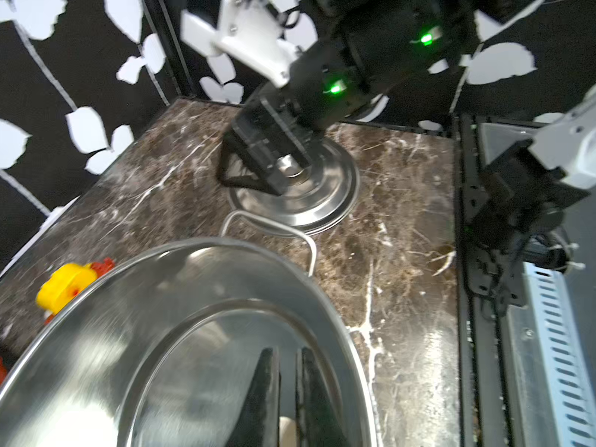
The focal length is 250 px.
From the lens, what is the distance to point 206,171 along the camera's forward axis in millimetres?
526

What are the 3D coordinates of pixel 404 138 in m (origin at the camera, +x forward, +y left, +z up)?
(0.551, -0.230, 0.174)

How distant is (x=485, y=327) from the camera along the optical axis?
342mm

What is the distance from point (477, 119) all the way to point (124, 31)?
823mm

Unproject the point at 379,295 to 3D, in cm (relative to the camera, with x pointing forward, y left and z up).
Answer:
(37.0, -11.7, -9.7)

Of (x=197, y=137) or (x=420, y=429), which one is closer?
(x=420, y=429)

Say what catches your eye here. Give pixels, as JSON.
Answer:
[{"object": "mostly hidden spoon", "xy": [286, 431]}]

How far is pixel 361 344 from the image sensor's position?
33.7 cm

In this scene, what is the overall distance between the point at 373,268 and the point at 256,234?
199 mm

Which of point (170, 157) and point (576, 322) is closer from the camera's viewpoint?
point (576, 322)

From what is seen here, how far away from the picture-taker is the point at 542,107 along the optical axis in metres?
0.538

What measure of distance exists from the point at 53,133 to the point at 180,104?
0.983ft

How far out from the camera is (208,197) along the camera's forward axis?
0.486 metres

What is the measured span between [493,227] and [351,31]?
34.3 centimetres

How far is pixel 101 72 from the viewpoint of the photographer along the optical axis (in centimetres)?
51.9

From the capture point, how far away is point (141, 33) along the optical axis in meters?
0.585

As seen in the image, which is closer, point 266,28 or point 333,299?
point 266,28

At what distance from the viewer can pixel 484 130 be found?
55.0 cm
